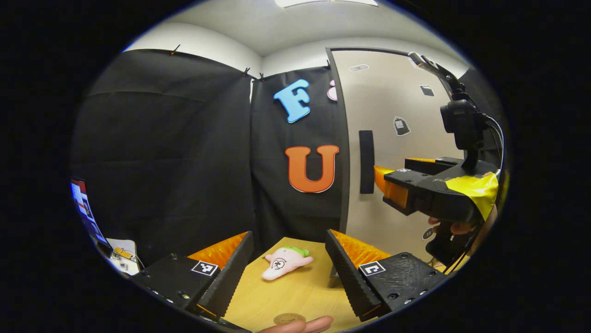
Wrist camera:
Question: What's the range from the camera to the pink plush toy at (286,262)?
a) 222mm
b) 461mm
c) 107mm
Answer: b

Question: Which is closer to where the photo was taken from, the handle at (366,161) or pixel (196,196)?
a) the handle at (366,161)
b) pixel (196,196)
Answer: a

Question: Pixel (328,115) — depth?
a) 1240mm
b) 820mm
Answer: b

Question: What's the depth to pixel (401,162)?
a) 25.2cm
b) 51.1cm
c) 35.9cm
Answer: a

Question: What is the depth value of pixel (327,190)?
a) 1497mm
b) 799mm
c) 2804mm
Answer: b

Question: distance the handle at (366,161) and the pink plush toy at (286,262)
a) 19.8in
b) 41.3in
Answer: a

